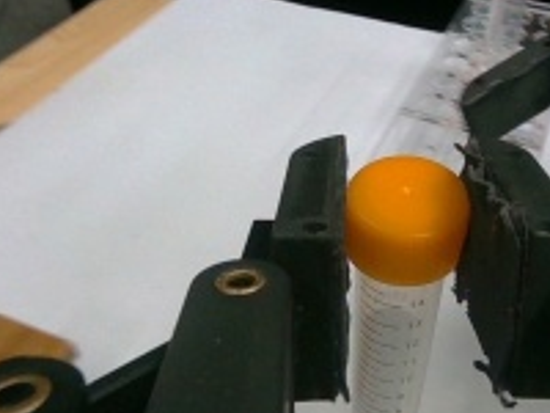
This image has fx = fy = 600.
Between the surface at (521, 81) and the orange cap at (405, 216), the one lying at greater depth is the surface at (521, 81).
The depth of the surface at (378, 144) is 16.1 inches.
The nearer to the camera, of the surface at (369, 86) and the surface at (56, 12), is the surface at (369, 86).
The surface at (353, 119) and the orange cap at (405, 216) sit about 13.7 inches from each other.
